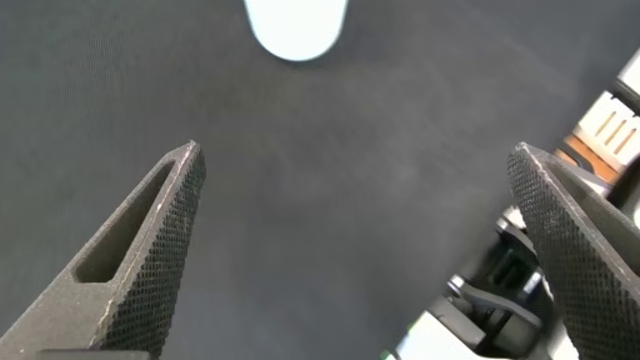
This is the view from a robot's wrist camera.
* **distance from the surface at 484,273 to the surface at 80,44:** 13.2 in.
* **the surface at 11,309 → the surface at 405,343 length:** 10.2 in.
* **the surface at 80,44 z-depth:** 11.6 in.
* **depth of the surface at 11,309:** 10.3 in.
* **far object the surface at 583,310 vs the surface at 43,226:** The surface at 43,226.
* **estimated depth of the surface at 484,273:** 11.0 in.
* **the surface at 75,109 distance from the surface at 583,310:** 12.5 in.
